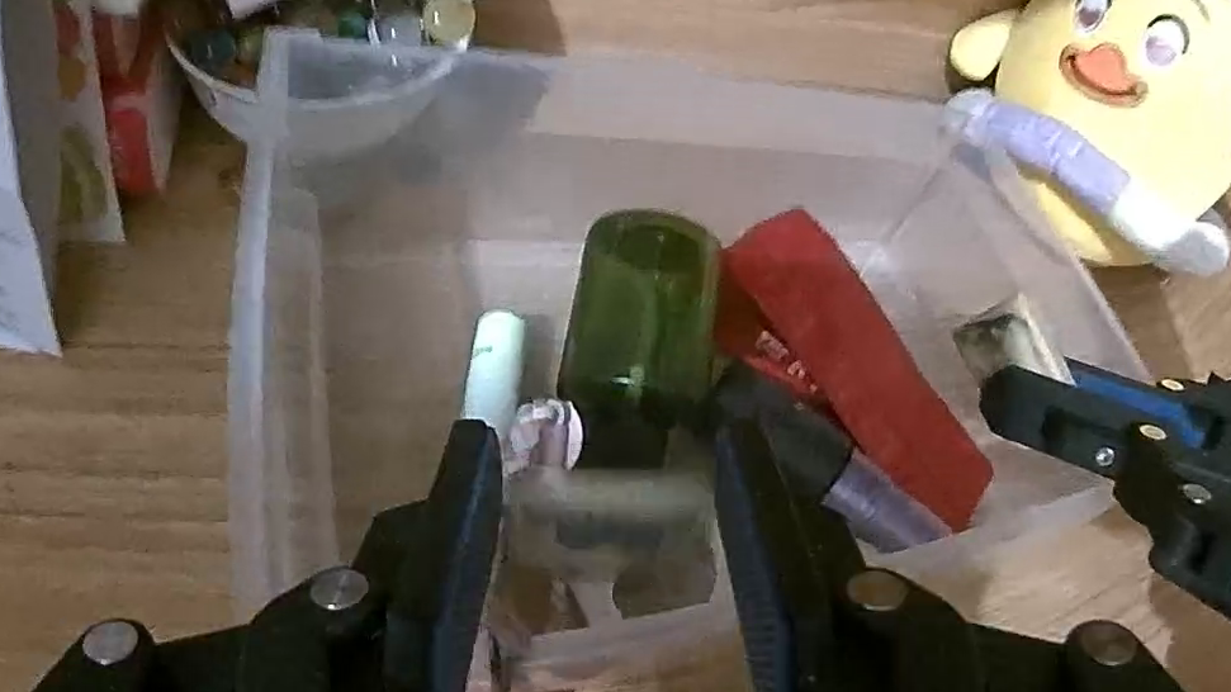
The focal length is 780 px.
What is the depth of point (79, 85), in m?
0.179
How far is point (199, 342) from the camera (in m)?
0.209
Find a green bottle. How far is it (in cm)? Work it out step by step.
Position in the image: (637, 345)
Endpoints: (566, 333), (712, 347)
Size in the image = √((712 - 566)² + (347 - 333)²) = 147 px
Physical size ≈ 4.0 cm
Distance from the camera = focal length × physical size / size in the image = 780 × 4.0 / 147 = 21.2 cm
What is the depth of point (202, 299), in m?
0.218
